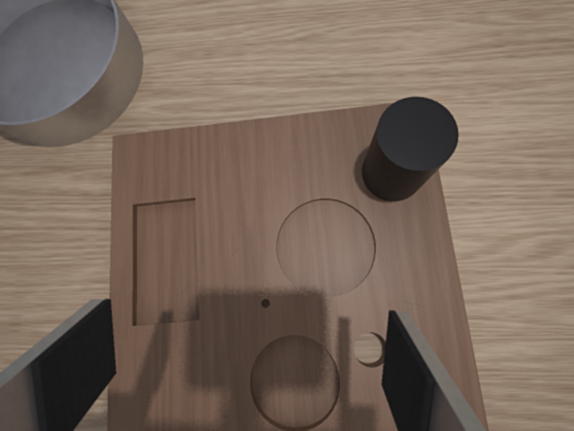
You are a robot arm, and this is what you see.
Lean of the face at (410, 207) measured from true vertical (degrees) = 90 degrees
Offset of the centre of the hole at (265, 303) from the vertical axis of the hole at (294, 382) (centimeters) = 4 centimetres
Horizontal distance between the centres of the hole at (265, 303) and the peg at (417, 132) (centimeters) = 9 centimetres
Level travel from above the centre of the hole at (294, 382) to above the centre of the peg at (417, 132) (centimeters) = 11 centimetres
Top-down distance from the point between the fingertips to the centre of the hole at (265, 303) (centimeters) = 1 centimetre
